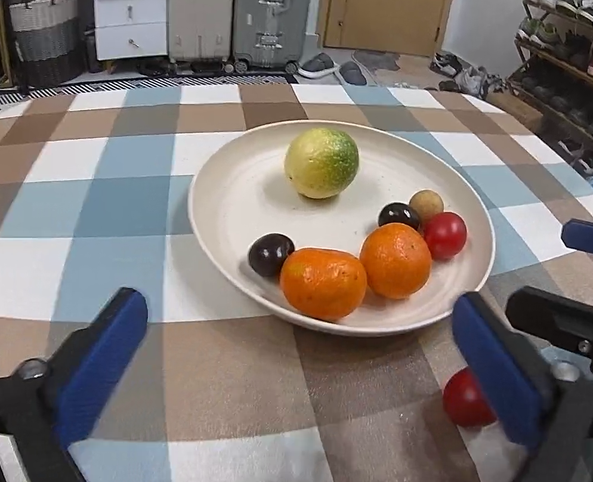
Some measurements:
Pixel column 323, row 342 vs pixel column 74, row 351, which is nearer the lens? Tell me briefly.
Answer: Pixel column 74, row 351, it seems.
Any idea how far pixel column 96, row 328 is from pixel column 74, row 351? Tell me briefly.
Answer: Somewhere around 1 centimetre.
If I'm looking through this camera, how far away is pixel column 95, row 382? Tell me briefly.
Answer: 8 centimetres or so.
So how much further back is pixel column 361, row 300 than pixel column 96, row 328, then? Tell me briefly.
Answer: Looks like 10 centimetres.
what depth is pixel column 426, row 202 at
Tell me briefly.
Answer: Maybe 23 centimetres.
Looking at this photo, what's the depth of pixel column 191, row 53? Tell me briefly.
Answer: Around 148 centimetres.
